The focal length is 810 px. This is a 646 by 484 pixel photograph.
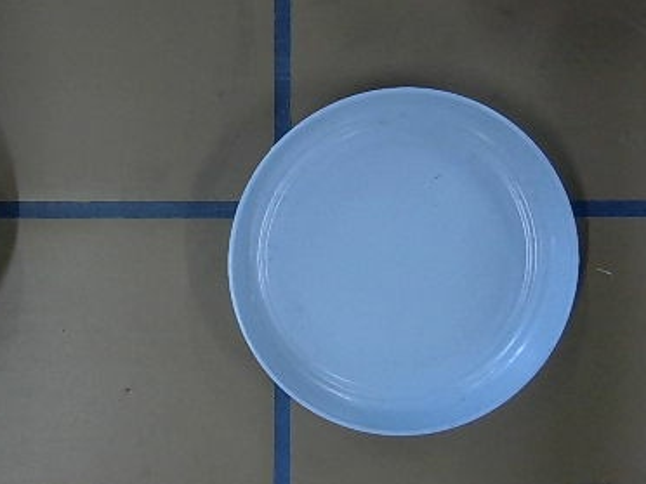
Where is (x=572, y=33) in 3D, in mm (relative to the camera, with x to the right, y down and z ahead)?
(148, -124, 490)

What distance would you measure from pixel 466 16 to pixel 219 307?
0.748ft

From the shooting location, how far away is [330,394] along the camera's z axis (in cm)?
49.0

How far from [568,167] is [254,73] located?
19.7cm

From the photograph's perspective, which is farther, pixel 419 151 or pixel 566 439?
pixel 566 439

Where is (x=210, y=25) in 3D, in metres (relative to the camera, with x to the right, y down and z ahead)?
(-0.066, -0.128, 0.470)

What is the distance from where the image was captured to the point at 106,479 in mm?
492

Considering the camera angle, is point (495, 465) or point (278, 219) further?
point (495, 465)

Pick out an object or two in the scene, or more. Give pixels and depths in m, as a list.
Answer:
- blue plate (403, 259): 0.490 m

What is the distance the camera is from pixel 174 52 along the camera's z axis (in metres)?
0.469

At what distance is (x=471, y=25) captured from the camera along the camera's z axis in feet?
1.588

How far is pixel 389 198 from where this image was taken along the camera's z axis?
1.591ft

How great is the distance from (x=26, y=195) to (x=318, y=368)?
0.203 meters

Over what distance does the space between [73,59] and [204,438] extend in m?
0.241

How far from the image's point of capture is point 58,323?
0.479m

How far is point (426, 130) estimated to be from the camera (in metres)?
0.478

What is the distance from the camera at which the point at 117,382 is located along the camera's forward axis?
486 millimetres
